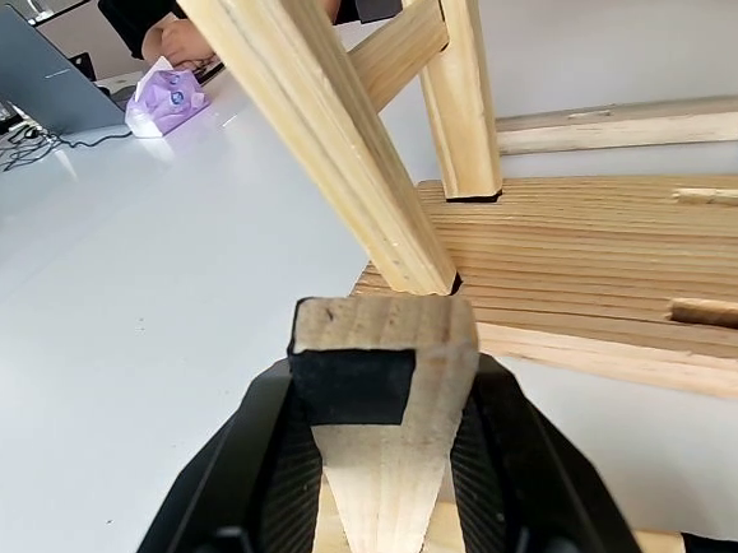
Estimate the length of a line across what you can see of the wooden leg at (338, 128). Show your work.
True size ≈ 3.4 cm
Edges: (298, 158), (371, 104)
Apparent size = √((371 − 298)² + (158 − 104)²) = 91 px
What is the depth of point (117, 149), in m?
0.695
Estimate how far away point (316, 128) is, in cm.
13.9
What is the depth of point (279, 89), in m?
0.130
